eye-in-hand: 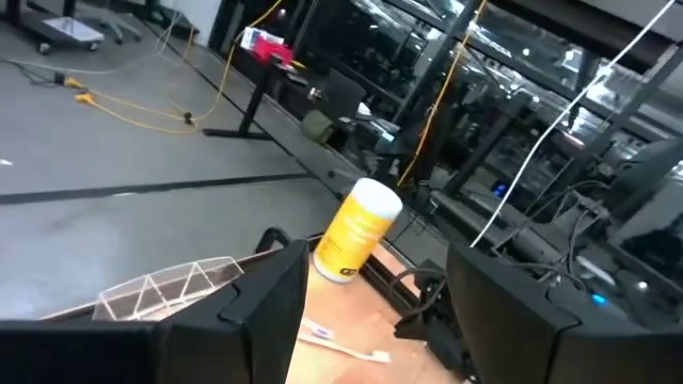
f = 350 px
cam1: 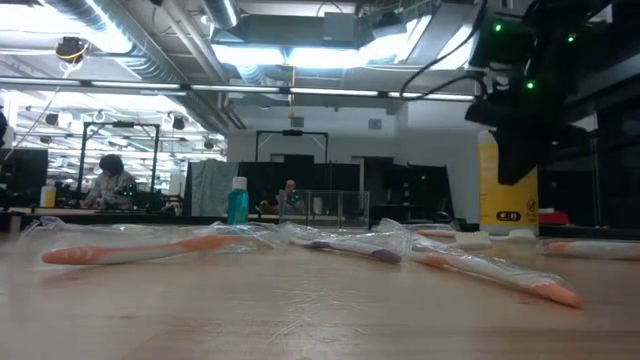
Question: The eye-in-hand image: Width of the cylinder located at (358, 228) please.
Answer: ~10.4 cm

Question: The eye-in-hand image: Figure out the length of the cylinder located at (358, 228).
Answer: ~23.2 cm

